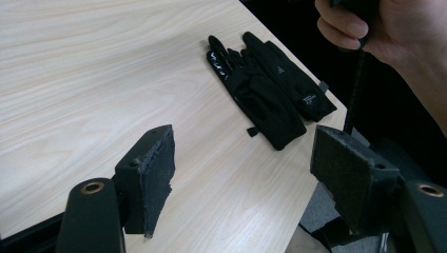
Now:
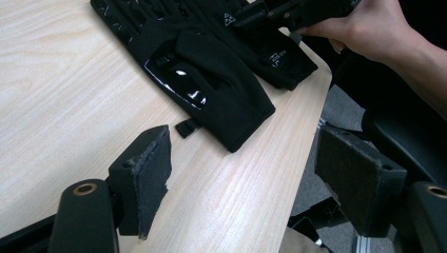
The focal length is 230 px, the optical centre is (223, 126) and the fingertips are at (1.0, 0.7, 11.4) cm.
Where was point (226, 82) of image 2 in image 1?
[276, 109]
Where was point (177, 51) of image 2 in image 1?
[250, 87]
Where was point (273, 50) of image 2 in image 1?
[308, 93]
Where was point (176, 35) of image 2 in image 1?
[250, 77]
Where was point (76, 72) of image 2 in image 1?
[199, 91]
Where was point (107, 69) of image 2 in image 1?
[213, 92]
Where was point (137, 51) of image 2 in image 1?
[228, 84]
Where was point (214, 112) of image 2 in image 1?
[269, 125]
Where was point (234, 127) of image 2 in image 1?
[280, 135]
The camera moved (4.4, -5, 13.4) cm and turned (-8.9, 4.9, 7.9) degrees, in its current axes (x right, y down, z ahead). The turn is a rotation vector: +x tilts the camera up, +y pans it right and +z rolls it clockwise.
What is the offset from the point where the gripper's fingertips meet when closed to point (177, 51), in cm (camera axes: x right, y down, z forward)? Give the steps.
Match in image 1: (250, 87)
Lens distortion: small
Corrected for the turn = (250, 87) rotated by (8.9, -4.9, -7.9) degrees = (223, 47)
Parallax in x = 223 − 177 = 46 px
Pixels from centre = 223 − 223 = 0 px
Depth = (focal length × move right − pixels from centre × move ahead) / parallax = (230 × 4.4 − 0 × 13.4) / 46 = (1012 − 0) / 46 = 1012 / 46 = 22.0 cm
Right of the camera = (x − centre x) × depth / focal length = (177 − 223) × 22.0 / 230 = -4.4 cm
Down from the camera = (y − centre y) × depth / focal length = (51 − 126) × 22.0 / 230 = -7.2 cm
From the fingertips = (right, down, depth) − fingertips = (-4.4, -7.2, 22.0) − (1.0, 0.7, 11.4) = (-5.4, -7.9, 10.6) cm
Between the fingers? no
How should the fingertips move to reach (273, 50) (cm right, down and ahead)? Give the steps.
Match in image 1: (308, 93)
Lens distortion: small
Corrected for the turn = (308, 93) rotated by (8.9, -4.9, -7.9) degrees = (281, 47)
Parallax in x = 281 − 273 = 8 px, too small to triangulate
Depth by eye ≈ 28.8 cm
Right of the camera = (x − centre x) × depth / focal length = (273 − 223) × 28.8 / 230 = 6.3 cm
Down from the camera = (y − centre y) × depth / focal length = (50 − 126) × 28.8 / 230 = -9.5 cm
From the fingertips = (right, down, depth) − fingertips = (6.3, -9.5, 28.8) − (1.0, 0.7, 11.4) = (5.3, -10.2, 17.4) cm
Between the fingers? no
